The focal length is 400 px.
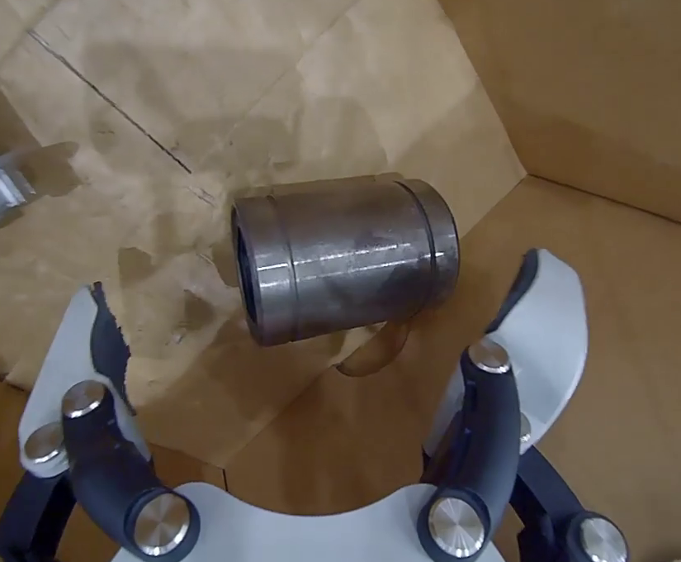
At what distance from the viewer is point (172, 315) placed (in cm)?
16.1

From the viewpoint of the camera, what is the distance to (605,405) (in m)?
0.121

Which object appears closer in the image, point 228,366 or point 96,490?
point 96,490

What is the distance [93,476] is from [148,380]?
11.2 cm

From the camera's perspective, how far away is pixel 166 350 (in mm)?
167

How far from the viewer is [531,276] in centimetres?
9.5

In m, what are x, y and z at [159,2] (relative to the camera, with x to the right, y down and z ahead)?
(-0.055, -0.084, 0.110)

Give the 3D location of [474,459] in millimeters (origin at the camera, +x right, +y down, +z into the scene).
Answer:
(22, 31, 69)

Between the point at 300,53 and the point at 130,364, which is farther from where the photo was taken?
the point at 130,364

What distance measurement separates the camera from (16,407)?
0.148 meters

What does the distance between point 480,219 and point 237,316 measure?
12.2 centimetres

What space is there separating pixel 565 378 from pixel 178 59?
0.140 m

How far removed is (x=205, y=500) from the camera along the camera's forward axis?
64 mm

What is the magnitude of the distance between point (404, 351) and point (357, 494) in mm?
59

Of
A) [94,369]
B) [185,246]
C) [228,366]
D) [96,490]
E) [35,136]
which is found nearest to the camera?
[96,490]

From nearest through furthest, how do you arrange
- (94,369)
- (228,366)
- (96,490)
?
(96,490) → (94,369) → (228,366)

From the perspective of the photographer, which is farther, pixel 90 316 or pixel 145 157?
pixel 145 157

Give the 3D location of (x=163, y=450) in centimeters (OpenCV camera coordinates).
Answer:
(-8.6, 8.1, 19.1)

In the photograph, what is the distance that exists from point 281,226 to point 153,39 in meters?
0.071

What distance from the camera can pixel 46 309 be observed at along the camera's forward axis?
141mm

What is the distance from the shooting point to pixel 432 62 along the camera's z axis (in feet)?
0.489

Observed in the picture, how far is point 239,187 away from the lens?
146 mm

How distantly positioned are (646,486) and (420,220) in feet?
0.316
